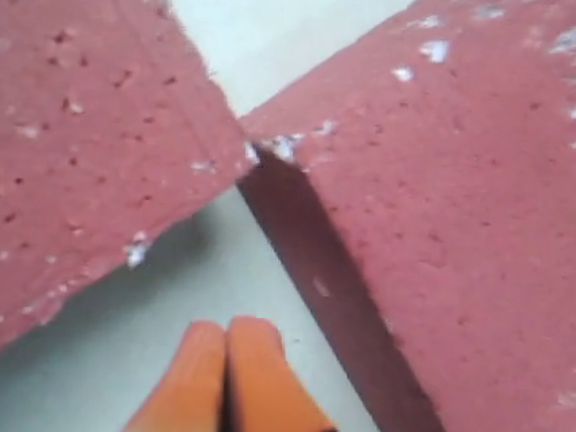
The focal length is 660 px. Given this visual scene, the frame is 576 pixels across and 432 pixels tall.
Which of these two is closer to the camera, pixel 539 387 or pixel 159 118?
pixel 159 118

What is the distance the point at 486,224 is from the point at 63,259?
0.324 ft

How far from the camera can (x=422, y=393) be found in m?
0.164

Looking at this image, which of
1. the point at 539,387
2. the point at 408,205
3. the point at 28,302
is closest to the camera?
the point at 28,302

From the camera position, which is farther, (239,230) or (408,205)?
(239,230)

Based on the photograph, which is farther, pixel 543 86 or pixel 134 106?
pixel 543 86

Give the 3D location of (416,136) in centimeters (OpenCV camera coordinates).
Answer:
(2.8, -1.8, 14.9)

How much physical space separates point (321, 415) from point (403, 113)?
0.079 m

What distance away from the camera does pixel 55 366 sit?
0.553ft

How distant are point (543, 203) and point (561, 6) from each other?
0.047 meters

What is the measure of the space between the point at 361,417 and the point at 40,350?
0.101 meters

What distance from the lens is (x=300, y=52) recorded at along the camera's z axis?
184 millimetres

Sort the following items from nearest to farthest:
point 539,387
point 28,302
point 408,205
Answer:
point 28,302
point 408,205
point 539,387

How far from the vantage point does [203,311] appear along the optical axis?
0.605 ft

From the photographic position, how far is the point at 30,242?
0.375 feet

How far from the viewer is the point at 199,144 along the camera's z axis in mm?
126

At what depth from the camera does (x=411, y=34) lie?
0.163 m

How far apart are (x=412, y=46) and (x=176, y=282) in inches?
3.38

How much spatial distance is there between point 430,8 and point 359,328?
3.35 inches

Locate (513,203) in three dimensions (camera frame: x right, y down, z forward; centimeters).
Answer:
(5.4, -0.3, 16.5)

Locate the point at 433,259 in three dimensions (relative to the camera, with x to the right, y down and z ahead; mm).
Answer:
(33, 10, 157)

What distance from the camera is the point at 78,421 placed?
174mm

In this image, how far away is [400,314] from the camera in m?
0.155
